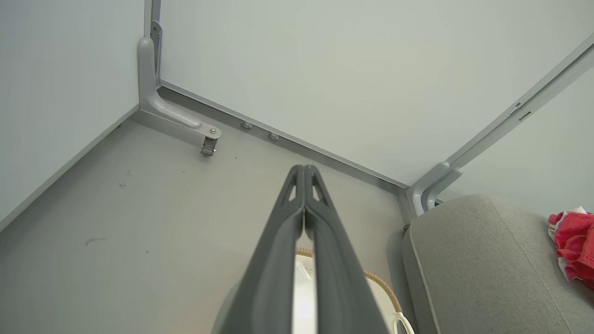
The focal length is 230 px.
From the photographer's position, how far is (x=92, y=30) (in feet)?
1.142

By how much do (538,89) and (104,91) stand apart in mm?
1090

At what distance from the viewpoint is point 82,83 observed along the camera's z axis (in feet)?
1.227

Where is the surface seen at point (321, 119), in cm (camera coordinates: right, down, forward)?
(7.4, -18.5, 72.6)

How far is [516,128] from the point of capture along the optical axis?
0.680m

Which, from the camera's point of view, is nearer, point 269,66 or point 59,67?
point 59,67

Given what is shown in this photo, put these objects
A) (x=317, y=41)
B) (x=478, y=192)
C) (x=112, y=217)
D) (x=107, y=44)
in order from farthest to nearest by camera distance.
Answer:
(x=478, y=192) → (x=317, y=41) → (x=112, y=217) → (x=107, y=44)

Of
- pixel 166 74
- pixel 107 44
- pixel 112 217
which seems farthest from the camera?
pixel 166 74

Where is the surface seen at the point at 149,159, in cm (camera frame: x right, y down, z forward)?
(-40.1, -4.6, 59.3)

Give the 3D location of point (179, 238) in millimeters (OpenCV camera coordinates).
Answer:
(-270, 140, 504)

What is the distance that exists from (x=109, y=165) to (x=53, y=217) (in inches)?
6.36

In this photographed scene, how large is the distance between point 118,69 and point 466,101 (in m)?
0.890

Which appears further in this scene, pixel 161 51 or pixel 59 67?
pixel 161 51

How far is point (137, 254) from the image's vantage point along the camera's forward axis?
1.467ft

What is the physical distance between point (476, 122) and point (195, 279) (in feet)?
2.920

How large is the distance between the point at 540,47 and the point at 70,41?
99.1 centimetres

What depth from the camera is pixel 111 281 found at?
40.2 cm

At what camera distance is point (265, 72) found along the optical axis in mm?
638

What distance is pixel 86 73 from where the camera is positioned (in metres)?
0.373

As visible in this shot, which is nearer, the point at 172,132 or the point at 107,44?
the point at 107,44

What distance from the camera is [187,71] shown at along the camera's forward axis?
65.5 cm

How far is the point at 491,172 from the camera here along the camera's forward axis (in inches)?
31.74

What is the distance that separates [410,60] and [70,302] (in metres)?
0.896
